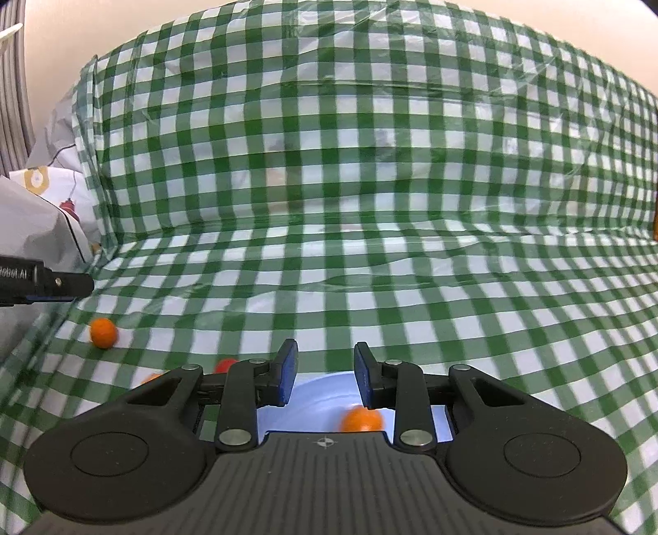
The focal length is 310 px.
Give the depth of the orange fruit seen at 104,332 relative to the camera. 30.7 centimeters
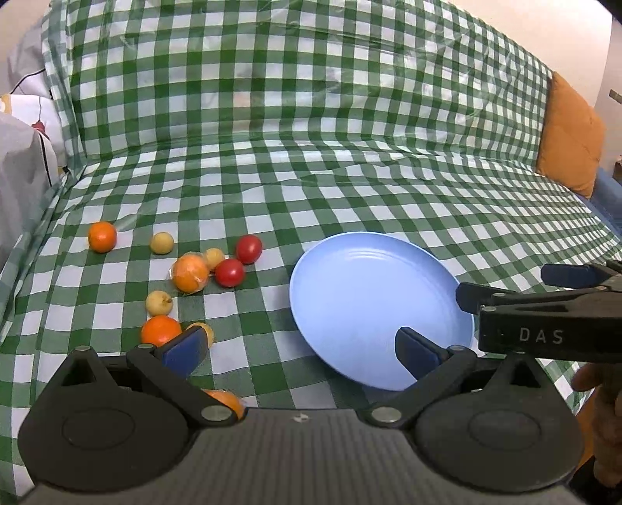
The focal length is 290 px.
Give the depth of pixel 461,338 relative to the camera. 26.3 centimeters
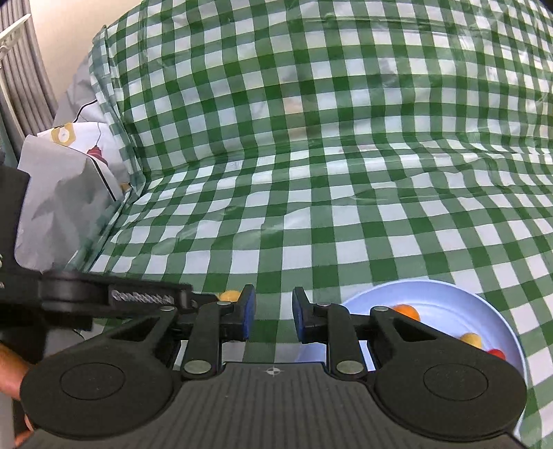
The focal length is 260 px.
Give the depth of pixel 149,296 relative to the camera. 12.6 centimeters
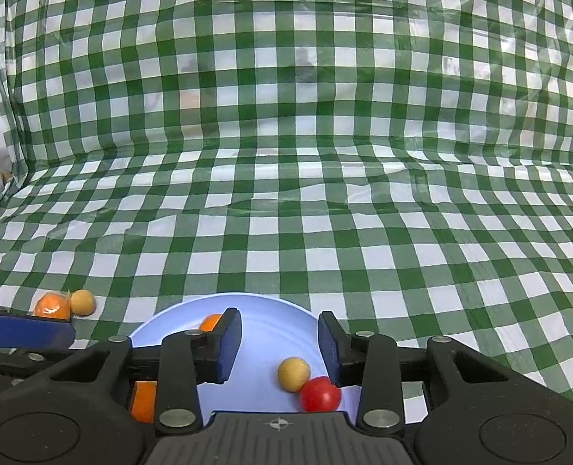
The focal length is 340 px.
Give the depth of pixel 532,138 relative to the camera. 52.9 centimeters
